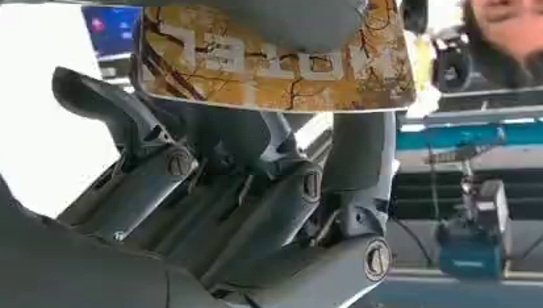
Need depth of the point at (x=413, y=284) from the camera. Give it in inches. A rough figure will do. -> Its depth is about 108 in.
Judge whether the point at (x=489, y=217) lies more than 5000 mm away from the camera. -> no
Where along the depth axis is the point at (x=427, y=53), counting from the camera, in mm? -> 2147 mm.
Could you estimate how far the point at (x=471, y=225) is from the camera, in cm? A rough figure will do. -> Somewhere near 227 cm.
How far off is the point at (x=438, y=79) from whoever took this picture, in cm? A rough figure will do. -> It's roughly 223 cm from the lens.
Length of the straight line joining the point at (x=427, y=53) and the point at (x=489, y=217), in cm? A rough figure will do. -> Around 71 cm, point to point.
